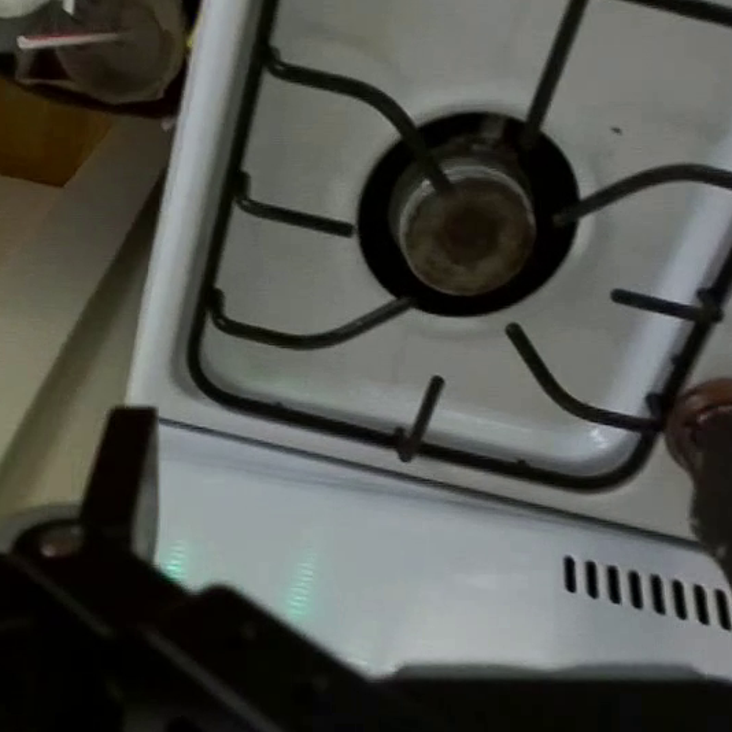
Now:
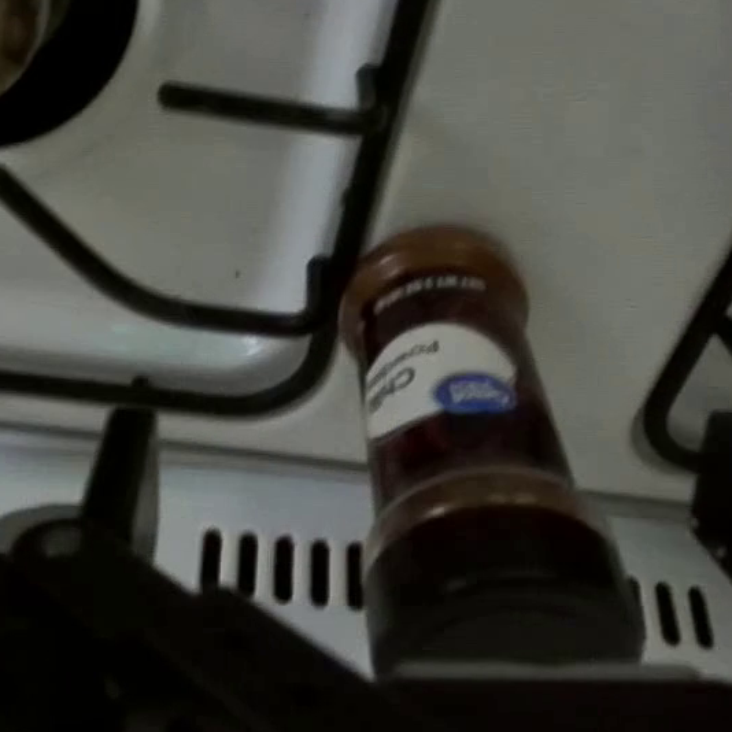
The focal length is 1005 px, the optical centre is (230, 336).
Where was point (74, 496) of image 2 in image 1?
[483, 528]
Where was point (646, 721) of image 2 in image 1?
on the gripper
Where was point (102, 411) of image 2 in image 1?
[497, 480]
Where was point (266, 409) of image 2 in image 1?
[597, 487]
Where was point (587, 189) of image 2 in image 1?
out of view
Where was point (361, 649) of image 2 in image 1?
[670, 633]
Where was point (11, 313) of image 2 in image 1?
[454, 412]
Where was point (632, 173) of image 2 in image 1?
out of view
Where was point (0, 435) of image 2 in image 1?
[434, 488]
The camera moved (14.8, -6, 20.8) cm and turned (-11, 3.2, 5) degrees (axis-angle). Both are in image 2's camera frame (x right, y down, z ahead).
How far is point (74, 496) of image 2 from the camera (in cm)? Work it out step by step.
Same point in image 1: (483, 528)
Lens distortion: small
Without the rotation = (483, 528) rotated by (11, -3.2, -5) degrees = (427, 312)
Shift in x = 427 - 74 = 353 px
Pixels from centre = 427 - 230 = 197 px
Depth = (focal length * move right - pixels from centre * move ahead) / shift = (1005 * 14.8 - 197 * 20.8) / 353 = (14874 - 4097.6) / 353 = 10776.4 / 353 = 30.5 cm
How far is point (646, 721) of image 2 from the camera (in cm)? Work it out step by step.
Same point in image 1: it moves with the camera, so can't triangulate
Estimated depth: about 9.0 cm
